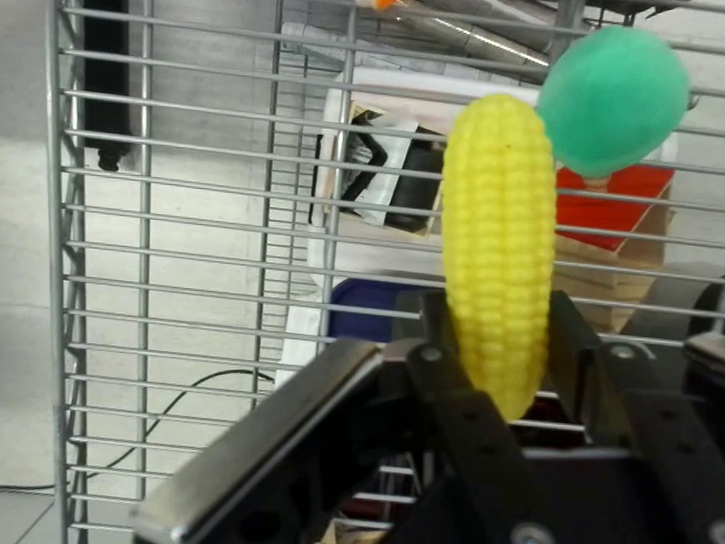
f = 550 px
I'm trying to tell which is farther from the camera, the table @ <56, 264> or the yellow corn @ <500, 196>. table
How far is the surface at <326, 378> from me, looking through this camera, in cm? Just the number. 12.1
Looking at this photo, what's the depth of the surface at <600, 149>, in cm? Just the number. 23.5
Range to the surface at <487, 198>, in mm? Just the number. 150
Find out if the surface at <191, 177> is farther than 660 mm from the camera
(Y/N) Y
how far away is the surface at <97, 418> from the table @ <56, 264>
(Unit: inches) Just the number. 38.4
